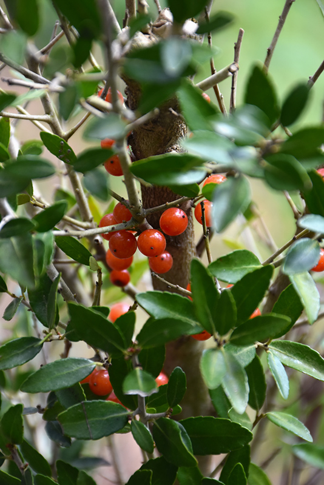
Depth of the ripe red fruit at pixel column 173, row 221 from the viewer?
16.2 centimeters

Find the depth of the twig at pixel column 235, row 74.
17.2 centimeters

